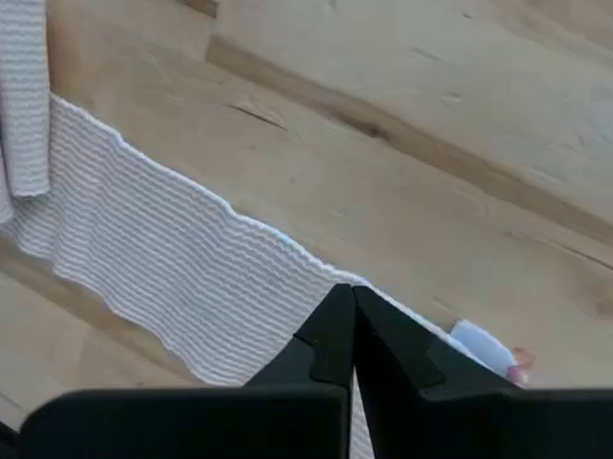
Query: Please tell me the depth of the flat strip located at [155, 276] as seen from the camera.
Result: approximately 17.9cm
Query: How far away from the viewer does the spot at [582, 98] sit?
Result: approximately 11.7cm
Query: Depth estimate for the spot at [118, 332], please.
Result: approximately 19.5cm
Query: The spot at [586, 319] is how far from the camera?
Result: approximately 13.1cm
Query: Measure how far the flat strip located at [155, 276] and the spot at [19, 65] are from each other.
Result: approximately 9.5cm
